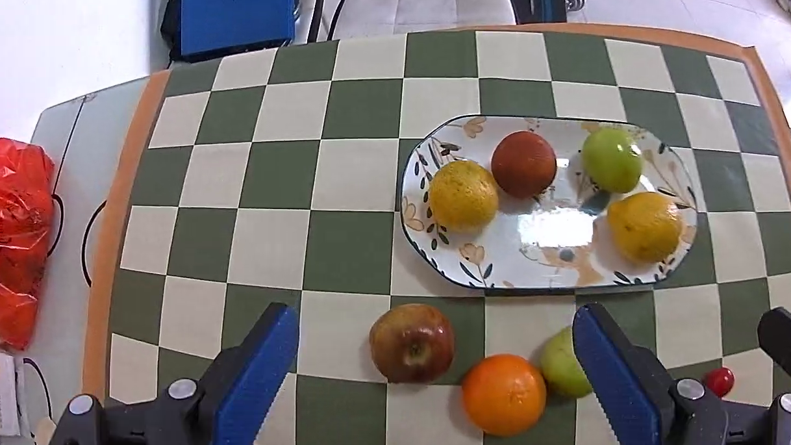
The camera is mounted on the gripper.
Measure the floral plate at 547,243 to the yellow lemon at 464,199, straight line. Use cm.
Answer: 9.4 centimetres or so.
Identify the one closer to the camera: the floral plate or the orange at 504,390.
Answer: The orange is nearer.
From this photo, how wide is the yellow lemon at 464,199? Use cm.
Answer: Maybe 5.3 centimetres.
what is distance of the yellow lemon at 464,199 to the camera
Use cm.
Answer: The yellow lemon at 464,199 sits about 29.9 centimetres away.
